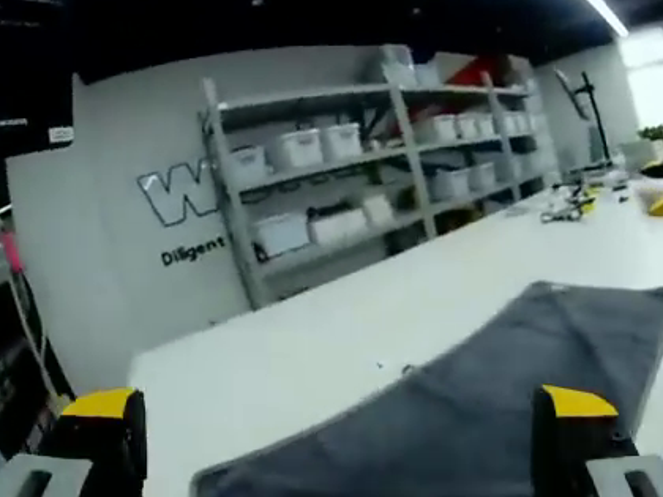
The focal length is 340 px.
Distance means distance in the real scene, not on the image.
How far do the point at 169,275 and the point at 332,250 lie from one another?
1.267m

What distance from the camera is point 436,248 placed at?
120.2cm

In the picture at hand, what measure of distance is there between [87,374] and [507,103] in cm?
553.8

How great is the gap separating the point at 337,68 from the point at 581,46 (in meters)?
4.144

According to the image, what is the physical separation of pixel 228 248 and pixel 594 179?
2.576 m

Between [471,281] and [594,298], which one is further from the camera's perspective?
[471,281]

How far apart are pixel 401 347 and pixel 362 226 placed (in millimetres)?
2220

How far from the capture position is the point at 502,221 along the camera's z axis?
1.320m

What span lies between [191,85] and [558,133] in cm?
509.6

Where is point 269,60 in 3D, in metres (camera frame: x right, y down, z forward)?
(-0.583, -1.743, 2.736)

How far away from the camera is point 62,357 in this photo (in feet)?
5.875

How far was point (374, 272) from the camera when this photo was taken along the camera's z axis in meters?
1.132

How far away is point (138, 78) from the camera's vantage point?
2211mm

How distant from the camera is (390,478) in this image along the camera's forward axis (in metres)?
0.287

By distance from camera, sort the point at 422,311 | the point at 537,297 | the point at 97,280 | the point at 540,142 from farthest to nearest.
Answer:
the point at 540,142, the point at 97,280, the point at 422,311, the point at 537,297

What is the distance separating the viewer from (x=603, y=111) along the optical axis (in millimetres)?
3645

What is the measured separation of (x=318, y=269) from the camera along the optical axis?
286.9cm

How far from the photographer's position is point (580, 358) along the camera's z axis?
13.89 inches

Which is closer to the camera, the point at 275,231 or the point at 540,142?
the point at 275,231

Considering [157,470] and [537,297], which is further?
[537,297]

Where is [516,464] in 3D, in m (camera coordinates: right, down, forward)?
(0.184, 0.215, 0.244)

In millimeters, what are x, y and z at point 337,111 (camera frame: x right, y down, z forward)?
(49, -1259, 2905)

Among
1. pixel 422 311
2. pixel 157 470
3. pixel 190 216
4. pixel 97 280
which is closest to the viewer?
pixel 157 470
